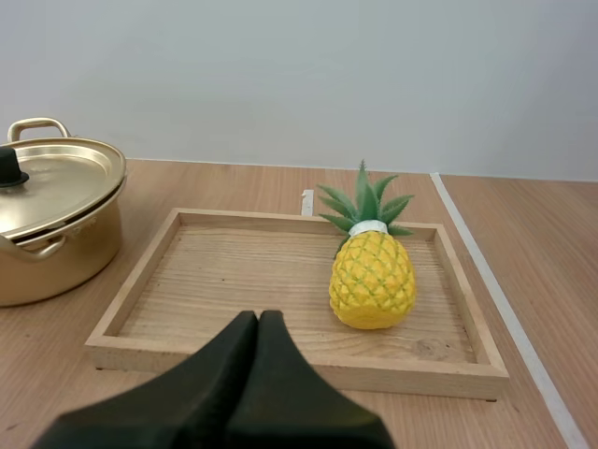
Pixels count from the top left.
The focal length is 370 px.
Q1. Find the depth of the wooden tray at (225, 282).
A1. Close to 29.7 centimeters.

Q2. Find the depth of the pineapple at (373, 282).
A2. Close to 22.7 centimeters.

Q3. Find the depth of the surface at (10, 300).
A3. Close to 27.0 centimeters.

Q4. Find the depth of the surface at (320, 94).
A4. Close to 42.7 centimeters.

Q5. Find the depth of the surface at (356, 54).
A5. Close to 39.9 centimeters.

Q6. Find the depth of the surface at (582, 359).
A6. Close to 25.4 centimeters.

